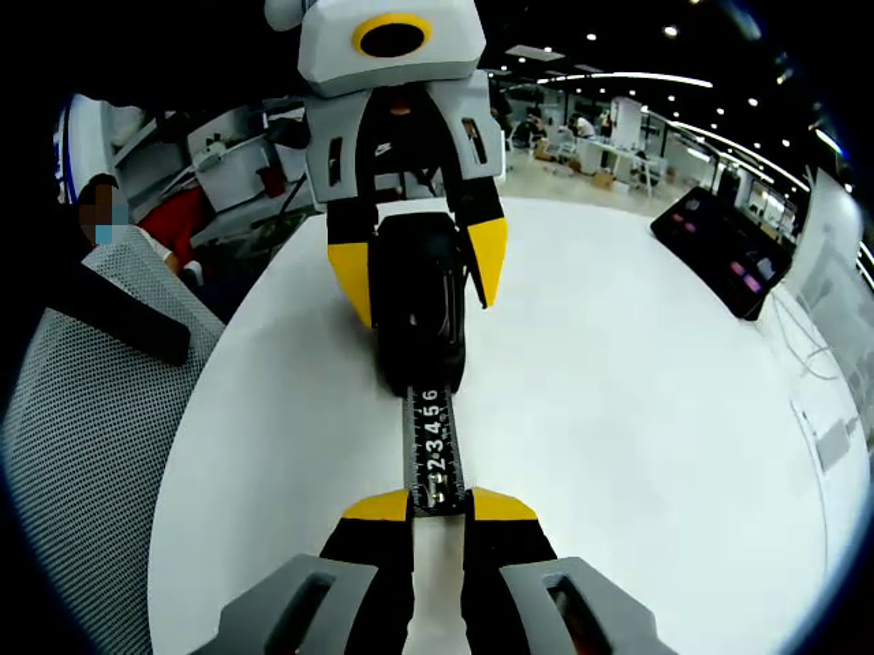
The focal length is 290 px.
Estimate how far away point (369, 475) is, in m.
0.135
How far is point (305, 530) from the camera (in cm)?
11.2
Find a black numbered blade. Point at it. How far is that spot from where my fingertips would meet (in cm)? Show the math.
Where the fingertips would meet: pixel (448, 479), depth ≈ 12.5 cm
Black numbered blade: pixel (434, 481), depth ≈ 11.9 cm
Ahead = object depth − fingertip depth = 11.9 − 12.5 = -0.6 cm
Right of the fingertips ≈ -0.6 cm
Down from the fingertips ≈ -0.3 cm
Straight-line distance = √(ahead² + right² + down²) = √((-0.6)² + (-0.6)² + (-0.3)²) = 0.9 cm
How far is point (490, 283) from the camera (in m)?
0.150
